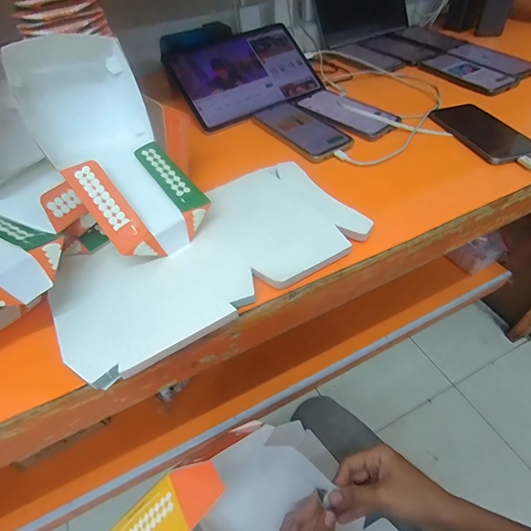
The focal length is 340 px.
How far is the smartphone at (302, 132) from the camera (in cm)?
54.0
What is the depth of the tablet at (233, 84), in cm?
60.6
